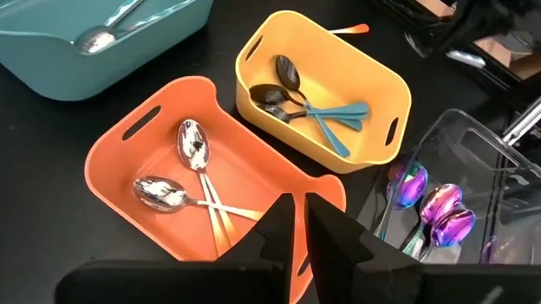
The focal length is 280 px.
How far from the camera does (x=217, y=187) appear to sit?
0.314m

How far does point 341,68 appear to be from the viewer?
38.1 centimetres

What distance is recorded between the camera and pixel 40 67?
0.241 m

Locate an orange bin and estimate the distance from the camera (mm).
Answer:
(113,157), 243 mm

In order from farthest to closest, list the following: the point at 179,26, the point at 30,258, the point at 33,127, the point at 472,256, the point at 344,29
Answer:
the point at 344,29 > the point at 472,256 > the point at 179,26 > the point at 33,127 > the point at 30,258

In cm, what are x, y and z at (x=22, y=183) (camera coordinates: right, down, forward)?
(-23.9, 3.0, 26.7)

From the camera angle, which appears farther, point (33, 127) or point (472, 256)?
point (472, 256)

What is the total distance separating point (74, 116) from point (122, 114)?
0.047 m

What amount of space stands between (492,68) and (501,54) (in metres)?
0.094

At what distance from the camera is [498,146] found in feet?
1.098

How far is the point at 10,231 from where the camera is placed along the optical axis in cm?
25.0

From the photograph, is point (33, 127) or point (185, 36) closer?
point (33, 127)

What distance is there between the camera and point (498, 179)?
377mm

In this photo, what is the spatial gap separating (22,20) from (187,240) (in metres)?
0.320

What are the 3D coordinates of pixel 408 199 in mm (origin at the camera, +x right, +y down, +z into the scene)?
(184, 64, 371)

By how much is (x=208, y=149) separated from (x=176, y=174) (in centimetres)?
4.4

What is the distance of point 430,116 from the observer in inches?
18.48

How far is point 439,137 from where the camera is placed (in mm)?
371
